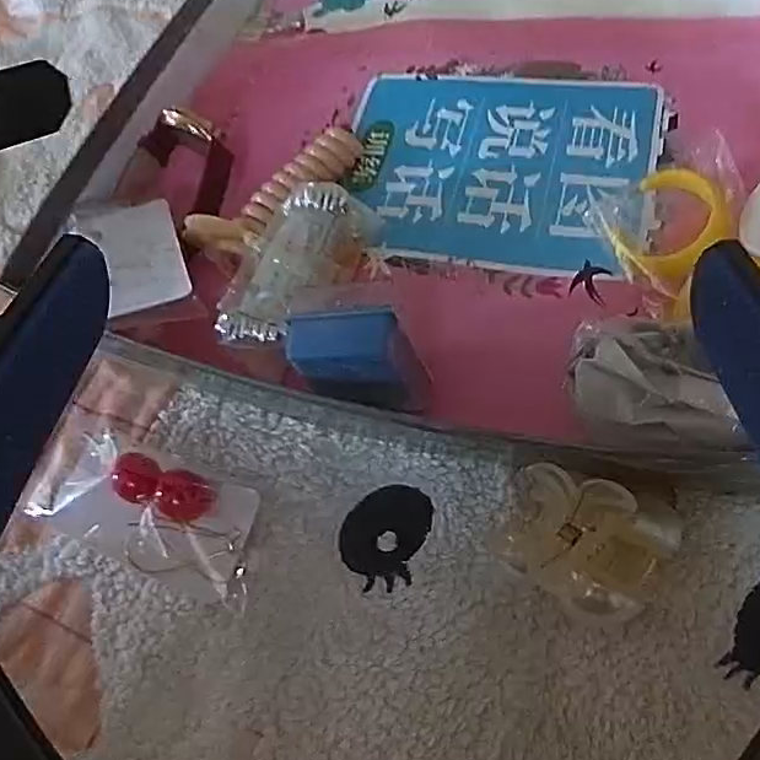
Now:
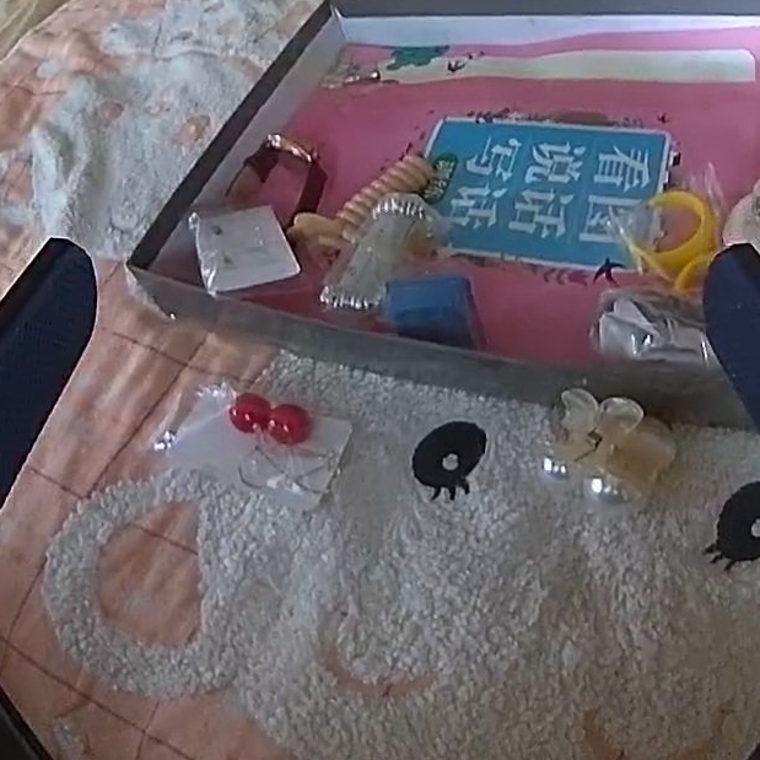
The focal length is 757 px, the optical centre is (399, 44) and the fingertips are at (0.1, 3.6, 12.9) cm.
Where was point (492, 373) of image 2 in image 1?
[438, 430]
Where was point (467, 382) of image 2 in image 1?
[407, 434]
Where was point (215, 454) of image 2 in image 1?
[101, 526]
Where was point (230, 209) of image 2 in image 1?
[119, 205]
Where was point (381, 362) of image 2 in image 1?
[299, 405]
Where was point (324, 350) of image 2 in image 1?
[230, 387]
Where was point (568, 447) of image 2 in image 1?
[537, 538]
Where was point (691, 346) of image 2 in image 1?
[704, 405]
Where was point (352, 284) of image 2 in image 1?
[256, 307]
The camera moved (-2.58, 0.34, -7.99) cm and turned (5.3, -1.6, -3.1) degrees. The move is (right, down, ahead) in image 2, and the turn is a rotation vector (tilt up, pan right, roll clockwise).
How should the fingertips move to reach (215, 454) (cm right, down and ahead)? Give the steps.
In image 1: (101, 526)
Lens distortion: too large to triangulate
Depth by eye: about 25.4 cm
Right of the camera: about -7.1 cm
Down from the camera: about 15.8 cm
From the fingertips = (right, down, depth) - fingertips = (-7.1, 15.8, 25.4) - (0.1, 3.6, 12.9) = (-7.2, 12.2, 12.5) cm
If I closed now, would that point be between the fingertips? no
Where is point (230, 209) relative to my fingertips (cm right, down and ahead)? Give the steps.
In image 1: (119, 205)
Lens distortion: too large to triangulate
Depth by eye: about 35.1 cm
Right of the camera: about -8.1 cm
Down from the camera: about 7.9 cm
From the fingertips = (right, down, depth) - fingertips = (-8.1, 7.9, 35.1) - (0.1, 3.6, 12.9) = (-8.2, 4.3, 22.2) cm
If I closed now, would that point be between the fingertips? no
